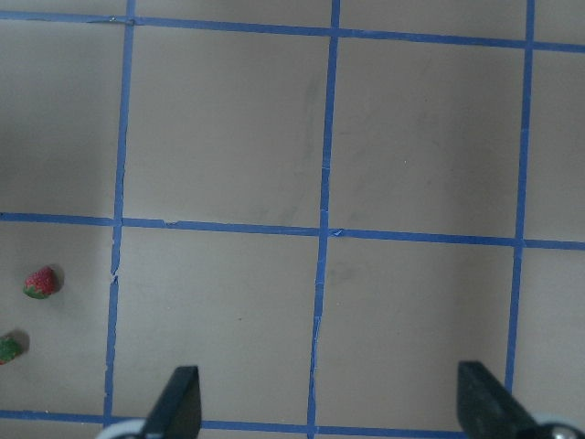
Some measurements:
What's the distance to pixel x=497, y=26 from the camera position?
50.7 cm
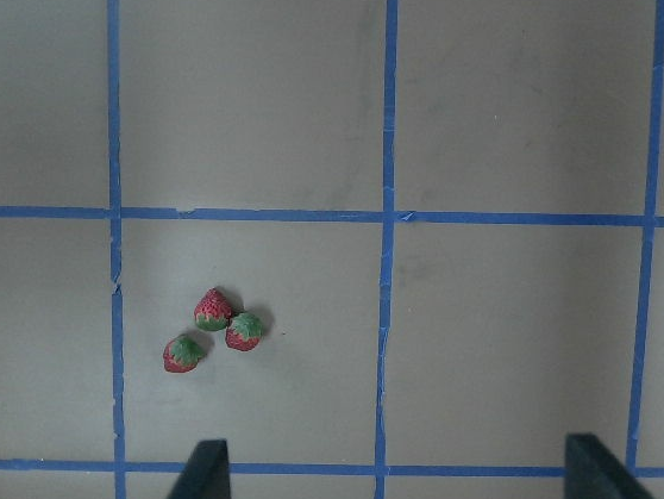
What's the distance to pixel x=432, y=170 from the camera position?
49.0 cm
